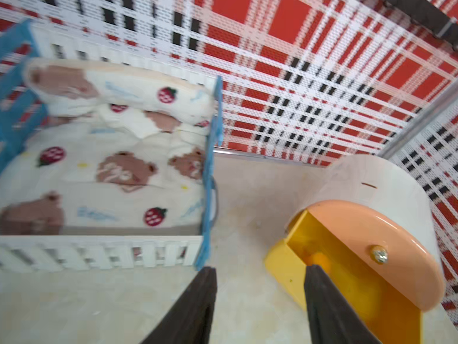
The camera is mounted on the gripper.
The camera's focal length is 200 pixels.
the crib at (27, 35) distance (gripper tips) = 44.8 cm
